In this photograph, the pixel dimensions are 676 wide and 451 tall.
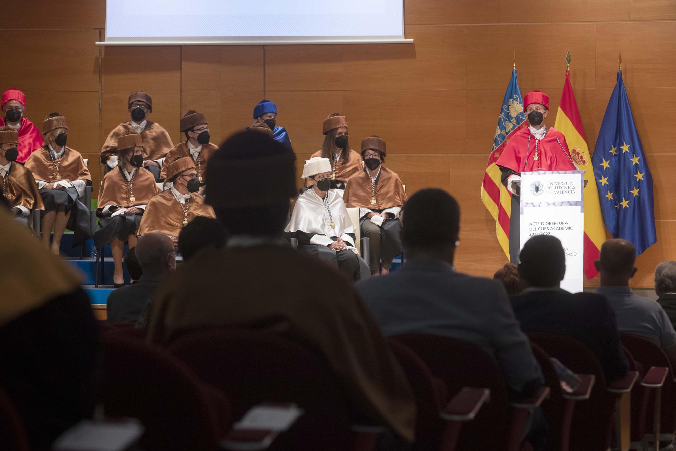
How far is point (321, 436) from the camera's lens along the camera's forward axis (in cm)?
264

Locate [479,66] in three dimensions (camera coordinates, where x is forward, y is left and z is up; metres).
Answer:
(16.87, -1.65, 1.85)

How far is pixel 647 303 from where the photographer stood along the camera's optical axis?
5.90 metres

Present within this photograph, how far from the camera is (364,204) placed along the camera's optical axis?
568 inches

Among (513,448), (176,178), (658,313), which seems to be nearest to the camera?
(513,448)

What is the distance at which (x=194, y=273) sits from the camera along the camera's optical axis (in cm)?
289

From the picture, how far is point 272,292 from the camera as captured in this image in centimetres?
270

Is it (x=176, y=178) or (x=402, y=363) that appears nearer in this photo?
(x=402, y=363)

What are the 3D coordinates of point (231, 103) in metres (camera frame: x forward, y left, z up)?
(17.19, 1.26, 1.45)

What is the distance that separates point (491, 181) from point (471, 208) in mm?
1054

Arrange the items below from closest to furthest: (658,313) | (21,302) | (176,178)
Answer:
(21,302)
(658,313)
(176,178)

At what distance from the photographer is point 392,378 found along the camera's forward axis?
2.77m

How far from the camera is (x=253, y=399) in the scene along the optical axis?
8.45 feet

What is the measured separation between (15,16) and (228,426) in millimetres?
15531

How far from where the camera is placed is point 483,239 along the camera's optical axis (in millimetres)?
16734

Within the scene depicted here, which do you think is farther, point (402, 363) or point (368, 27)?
point (368, 27)

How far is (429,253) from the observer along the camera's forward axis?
3930 millimetres

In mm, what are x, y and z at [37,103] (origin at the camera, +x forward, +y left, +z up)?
(17406, 3604, 1464)

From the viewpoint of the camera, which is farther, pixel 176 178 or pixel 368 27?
pixel 368 27

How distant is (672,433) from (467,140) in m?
10.9

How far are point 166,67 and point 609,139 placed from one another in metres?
5.30

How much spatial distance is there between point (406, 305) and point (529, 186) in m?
8.83

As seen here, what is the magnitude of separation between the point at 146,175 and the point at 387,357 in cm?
1119
